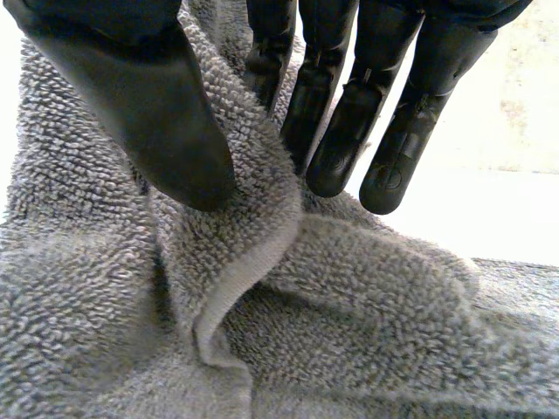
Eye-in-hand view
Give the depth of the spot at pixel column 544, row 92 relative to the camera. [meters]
roughly 0.549 meters

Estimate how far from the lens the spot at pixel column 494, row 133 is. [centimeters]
roughly 60.4 centimeters

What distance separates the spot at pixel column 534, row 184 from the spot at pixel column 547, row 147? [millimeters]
roughly 112 millimeters

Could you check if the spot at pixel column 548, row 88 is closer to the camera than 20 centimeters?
no

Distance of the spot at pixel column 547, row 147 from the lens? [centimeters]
roughly 56.3 centimeters

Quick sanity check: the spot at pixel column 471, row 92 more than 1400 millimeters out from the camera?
no

